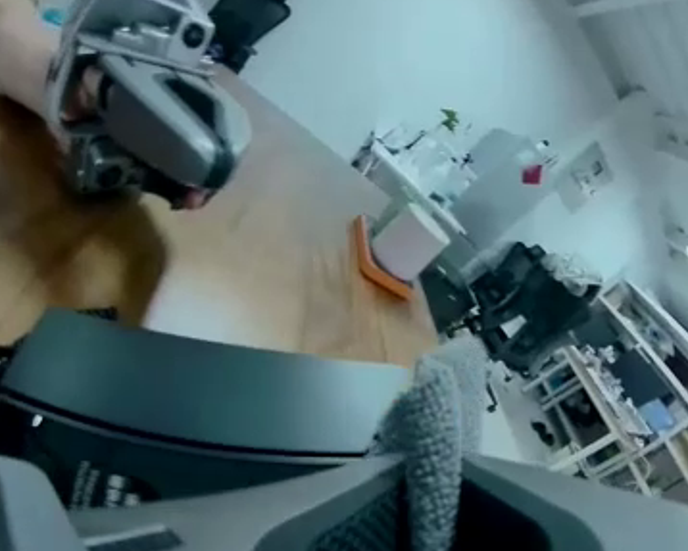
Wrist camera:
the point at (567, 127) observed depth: 6 feet
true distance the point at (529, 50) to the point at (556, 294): 7 feet
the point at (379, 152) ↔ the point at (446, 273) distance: 3 feet
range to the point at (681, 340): 6 feet
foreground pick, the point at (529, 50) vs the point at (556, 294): the point at (556, 294)
